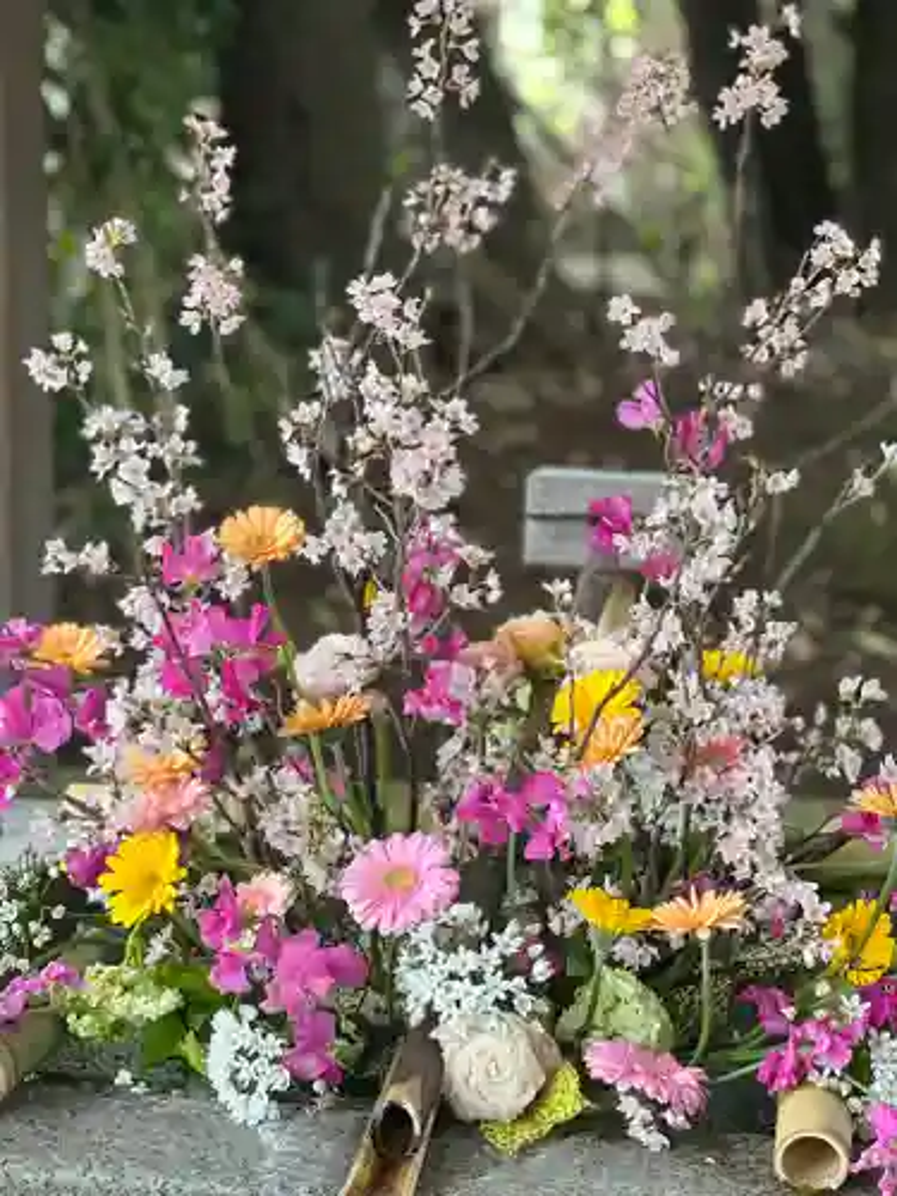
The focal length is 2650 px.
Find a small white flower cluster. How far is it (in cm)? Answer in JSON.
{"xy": [467, 969], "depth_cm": 179.8}
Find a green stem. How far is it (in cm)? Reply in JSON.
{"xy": [704, 1003], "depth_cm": 182.3}
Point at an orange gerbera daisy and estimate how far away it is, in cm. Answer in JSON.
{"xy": [699, 914], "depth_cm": 175.0}
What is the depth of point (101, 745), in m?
1.914
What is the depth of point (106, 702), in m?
1.923
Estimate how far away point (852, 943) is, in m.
1.849
